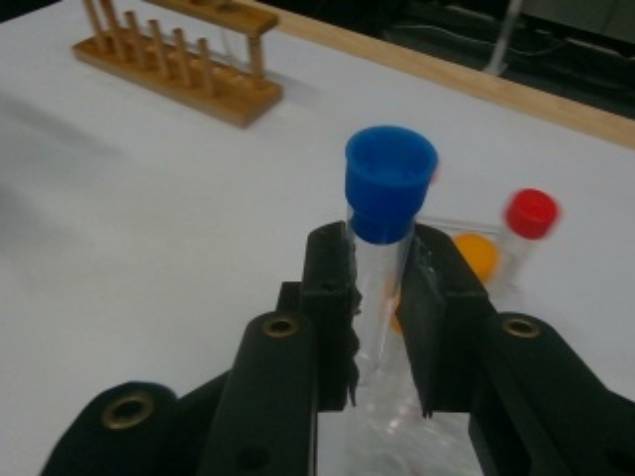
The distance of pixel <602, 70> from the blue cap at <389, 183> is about 217.1 cm.
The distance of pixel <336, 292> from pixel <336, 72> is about 46.1 cm.
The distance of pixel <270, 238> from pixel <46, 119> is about 26.7 cm.
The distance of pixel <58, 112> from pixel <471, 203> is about 39.9 cm.
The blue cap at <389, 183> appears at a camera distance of 6.2 cm.
